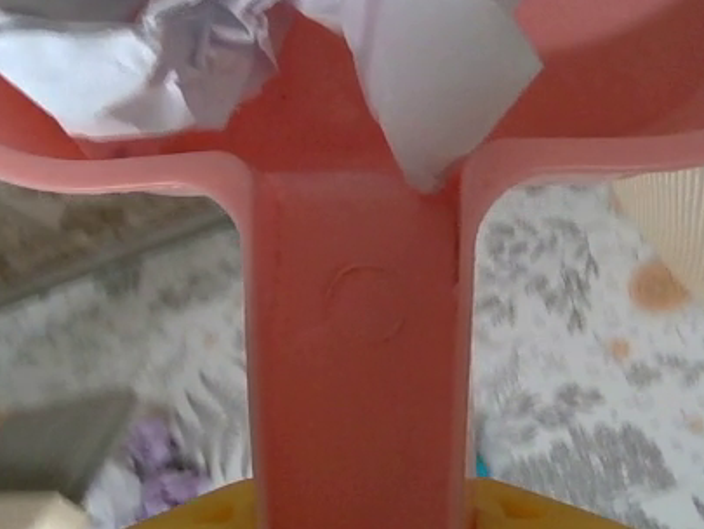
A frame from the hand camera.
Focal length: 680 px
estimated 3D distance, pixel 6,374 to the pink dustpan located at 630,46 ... 674 mm.
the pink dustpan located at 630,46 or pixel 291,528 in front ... Pixel 291,528.
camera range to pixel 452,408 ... 73 mm.
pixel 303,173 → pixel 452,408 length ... 30 mm.
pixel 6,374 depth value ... 648 mm.
